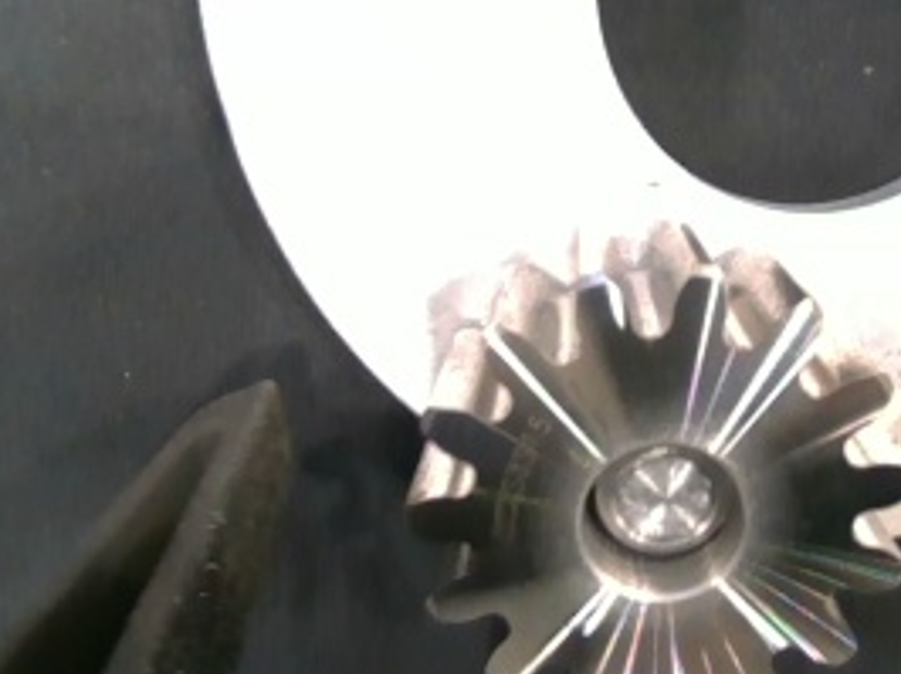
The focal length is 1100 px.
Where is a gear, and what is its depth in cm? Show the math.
Location: (645, 492)
Edges: (432, 537), (851, 438)
Apparent span = √((851 - 432)² + (537 - 438)²) = 431 px
True span ≈ 4.2 cm
Distance = focal length · true span / apparent span = 1100 · 4.2 / 431 = 10.7 cm
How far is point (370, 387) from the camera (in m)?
0.143
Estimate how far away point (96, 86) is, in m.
0.130
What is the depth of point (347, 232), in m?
0.129
